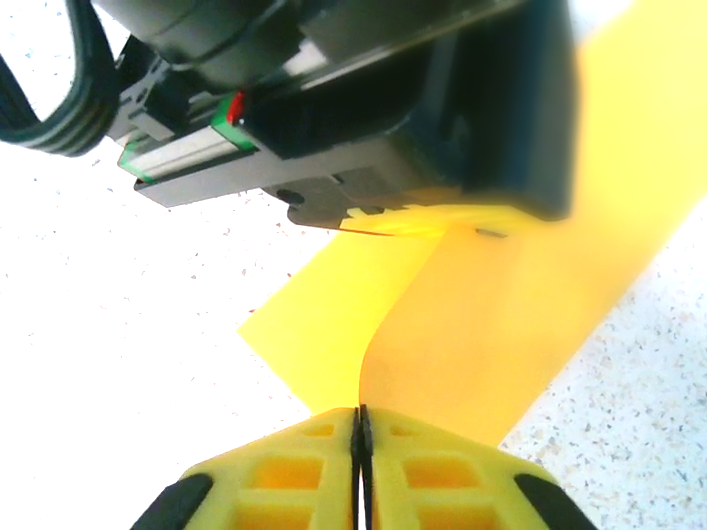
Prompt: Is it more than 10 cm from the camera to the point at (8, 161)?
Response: yes

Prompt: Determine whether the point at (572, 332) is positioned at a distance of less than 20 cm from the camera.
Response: yes

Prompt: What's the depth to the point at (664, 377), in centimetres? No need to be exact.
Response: 18 cm

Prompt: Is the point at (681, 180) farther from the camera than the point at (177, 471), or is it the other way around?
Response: the point at (681, 180)

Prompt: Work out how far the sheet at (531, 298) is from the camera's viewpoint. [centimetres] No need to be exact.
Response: 17 cm

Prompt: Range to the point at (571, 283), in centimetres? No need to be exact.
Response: 18 cm

